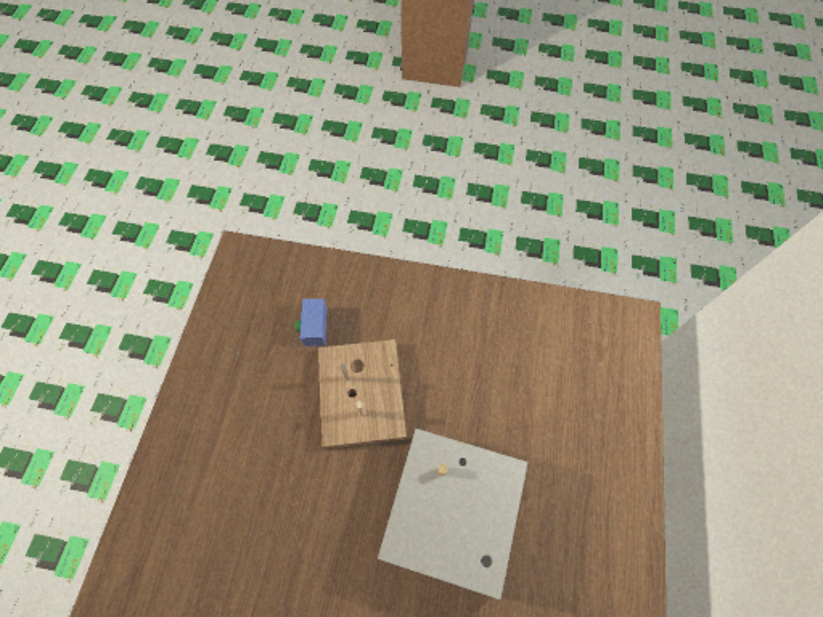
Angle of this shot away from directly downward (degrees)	25°
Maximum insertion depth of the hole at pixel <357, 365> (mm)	11 mm
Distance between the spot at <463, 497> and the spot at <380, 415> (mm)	160 mm
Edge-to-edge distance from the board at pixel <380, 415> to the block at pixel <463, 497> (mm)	11 mm
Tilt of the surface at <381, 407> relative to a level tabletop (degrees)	0°
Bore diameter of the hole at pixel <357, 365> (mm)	21 mm
